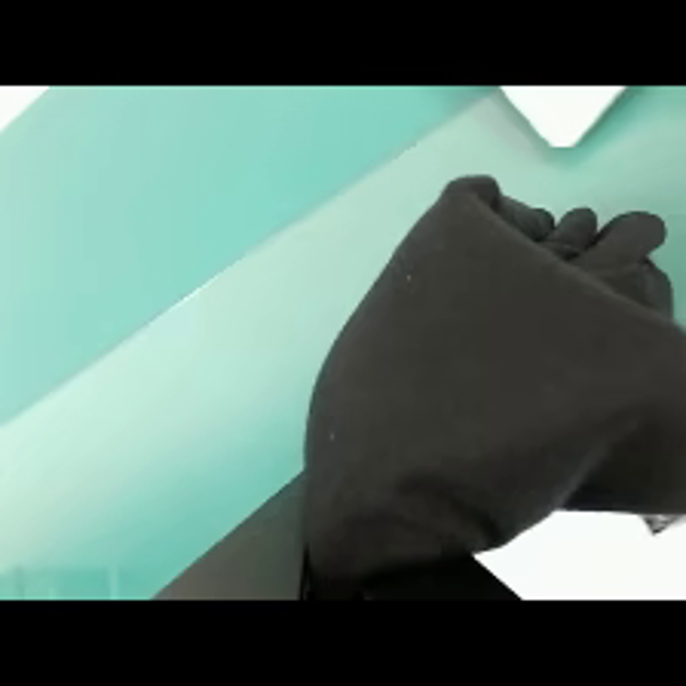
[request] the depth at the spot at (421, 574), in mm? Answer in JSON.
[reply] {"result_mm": 110}
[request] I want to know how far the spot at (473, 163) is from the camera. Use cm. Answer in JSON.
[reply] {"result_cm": 43.2}
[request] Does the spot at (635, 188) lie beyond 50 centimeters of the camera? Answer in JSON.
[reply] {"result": false}
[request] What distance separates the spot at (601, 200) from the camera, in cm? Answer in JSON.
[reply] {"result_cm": 40.2}
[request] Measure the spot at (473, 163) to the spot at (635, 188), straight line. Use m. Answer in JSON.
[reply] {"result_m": 0.093}
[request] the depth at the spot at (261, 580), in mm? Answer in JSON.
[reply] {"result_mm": 108}
